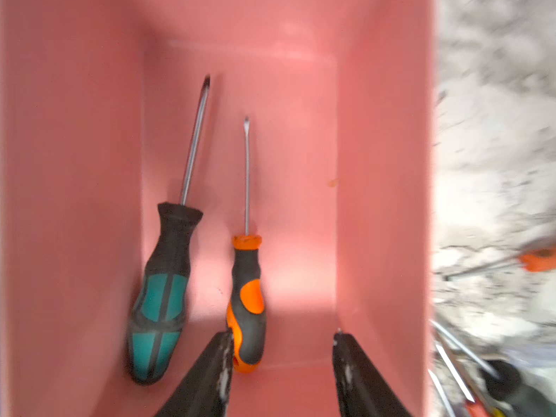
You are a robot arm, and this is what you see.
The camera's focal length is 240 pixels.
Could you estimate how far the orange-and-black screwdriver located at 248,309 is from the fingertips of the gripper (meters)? 0.053
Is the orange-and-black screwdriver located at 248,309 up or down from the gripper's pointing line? down
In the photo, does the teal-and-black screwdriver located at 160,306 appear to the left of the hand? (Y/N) Y
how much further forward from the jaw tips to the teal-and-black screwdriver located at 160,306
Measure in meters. 0.033
